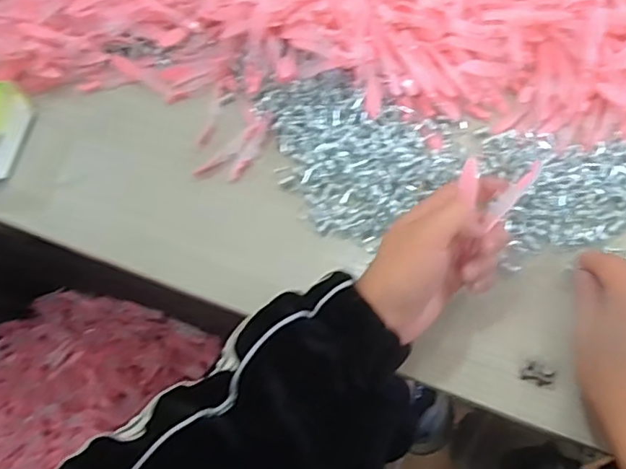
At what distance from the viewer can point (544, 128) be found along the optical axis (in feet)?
1.52

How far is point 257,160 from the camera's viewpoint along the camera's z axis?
0.53 metres

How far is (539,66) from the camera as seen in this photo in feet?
1.60

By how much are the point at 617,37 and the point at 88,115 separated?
1.717 ft

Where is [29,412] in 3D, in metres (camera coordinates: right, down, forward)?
(-0.471, 0.300, 1.095)

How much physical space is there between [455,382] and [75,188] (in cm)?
41.4

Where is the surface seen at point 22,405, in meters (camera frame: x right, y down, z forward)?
(-0.490, 0.292, 1.109)

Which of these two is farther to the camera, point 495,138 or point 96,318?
point 96,318

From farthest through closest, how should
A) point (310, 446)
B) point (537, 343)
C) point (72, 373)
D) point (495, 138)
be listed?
point (72, 373) > point (495, 138) > point (537, 343) > point (310, 446)

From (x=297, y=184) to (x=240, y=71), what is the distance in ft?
0.47

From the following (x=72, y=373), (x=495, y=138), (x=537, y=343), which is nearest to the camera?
(x=537, y=343)

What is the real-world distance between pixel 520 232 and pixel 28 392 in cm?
98.0

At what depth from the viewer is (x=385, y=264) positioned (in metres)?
0.36

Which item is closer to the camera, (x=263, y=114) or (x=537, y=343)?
(x=537, y=343)

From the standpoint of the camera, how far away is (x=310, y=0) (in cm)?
54.7

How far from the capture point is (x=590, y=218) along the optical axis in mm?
422

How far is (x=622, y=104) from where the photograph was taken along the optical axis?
1.479ft

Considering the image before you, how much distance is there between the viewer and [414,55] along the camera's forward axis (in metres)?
0.50

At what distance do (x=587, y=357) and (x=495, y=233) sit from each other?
10.0 centimetres

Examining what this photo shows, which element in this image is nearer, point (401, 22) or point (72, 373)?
point (401, 22)

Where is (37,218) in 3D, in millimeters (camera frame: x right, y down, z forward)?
(-255, -19, 590)

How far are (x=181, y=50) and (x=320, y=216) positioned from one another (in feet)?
0.85

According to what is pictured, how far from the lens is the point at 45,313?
46.41 inches
